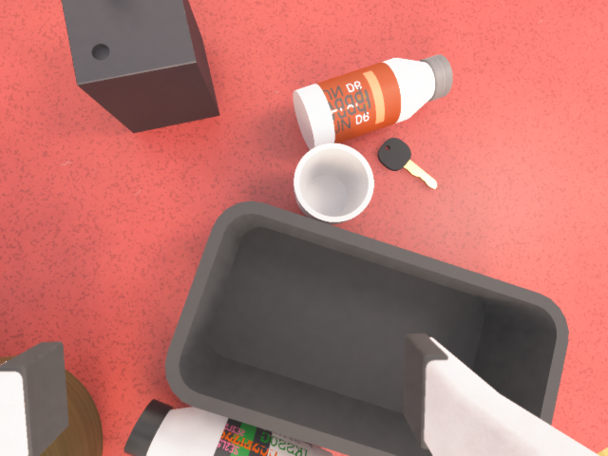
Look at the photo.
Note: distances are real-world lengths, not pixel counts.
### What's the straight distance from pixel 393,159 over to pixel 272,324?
6.1 inches

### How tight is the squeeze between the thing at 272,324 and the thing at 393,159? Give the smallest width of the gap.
2.5 inches

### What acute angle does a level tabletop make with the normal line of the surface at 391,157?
90°

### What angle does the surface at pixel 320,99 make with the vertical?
84°

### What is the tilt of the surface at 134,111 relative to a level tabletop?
90°

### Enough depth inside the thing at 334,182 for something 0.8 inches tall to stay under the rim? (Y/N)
Y

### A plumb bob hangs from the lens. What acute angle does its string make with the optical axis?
7°

